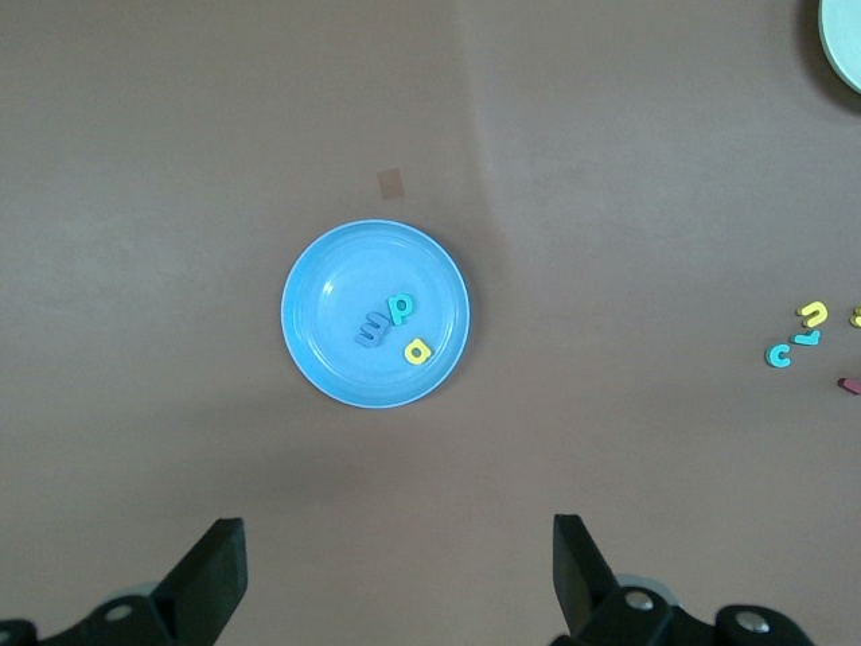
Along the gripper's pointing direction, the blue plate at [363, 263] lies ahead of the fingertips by 403 mm.
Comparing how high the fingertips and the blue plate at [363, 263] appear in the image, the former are lower.
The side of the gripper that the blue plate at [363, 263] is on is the left.
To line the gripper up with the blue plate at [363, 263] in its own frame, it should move 66 mm left and 97 mm up.
